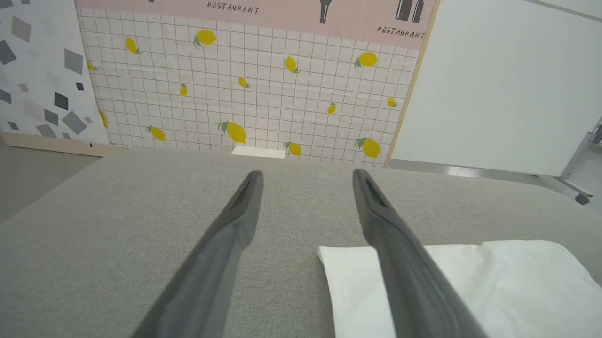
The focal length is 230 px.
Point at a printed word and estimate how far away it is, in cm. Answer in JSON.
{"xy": [385, 29], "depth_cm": 80.6}
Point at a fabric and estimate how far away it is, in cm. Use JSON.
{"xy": [97, 243], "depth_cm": 26.5}
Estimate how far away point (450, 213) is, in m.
0.381
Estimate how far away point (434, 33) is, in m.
0.955
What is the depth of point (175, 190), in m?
0.364
